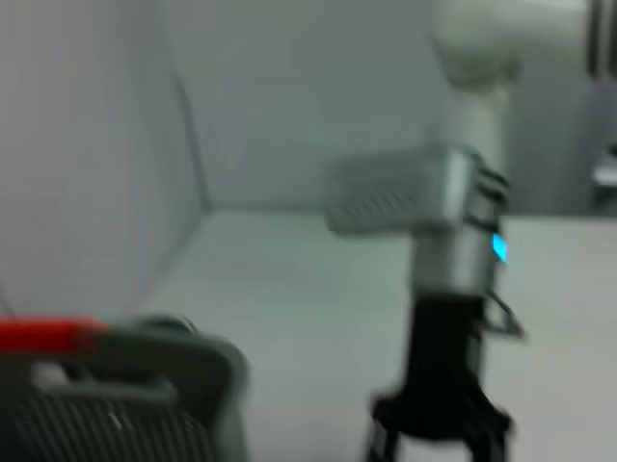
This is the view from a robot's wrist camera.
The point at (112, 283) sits 679 mm from the camera.
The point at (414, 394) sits 341 mm from the camera.
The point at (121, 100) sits 677 mm from the camera.
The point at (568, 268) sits 661 mm from the camera.
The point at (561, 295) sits 625 mm from the camera.
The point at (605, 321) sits 588 mm from the camera.
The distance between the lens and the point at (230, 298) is 670 mm.
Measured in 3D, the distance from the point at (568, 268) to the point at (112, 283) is 515 mm.
